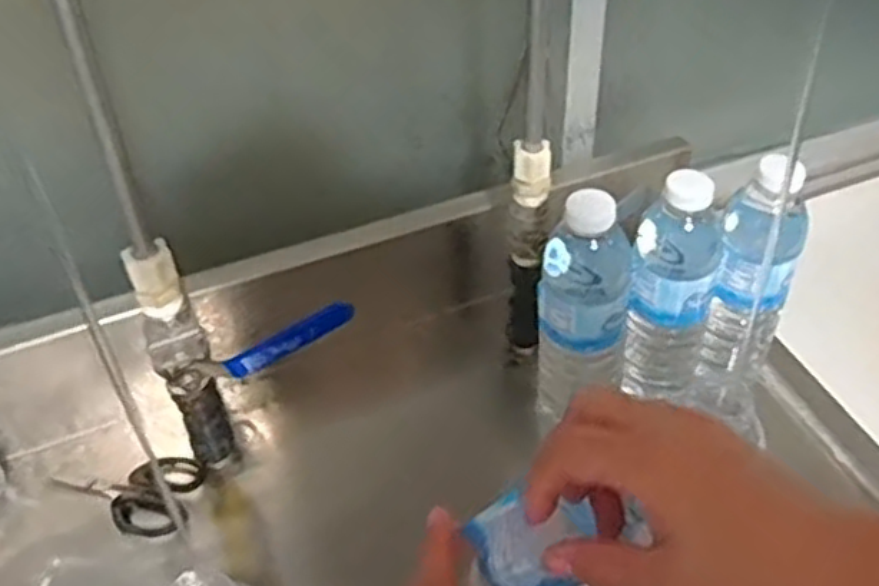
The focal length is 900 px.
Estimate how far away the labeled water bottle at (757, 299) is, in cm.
65.3
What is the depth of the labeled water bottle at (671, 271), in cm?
62.9
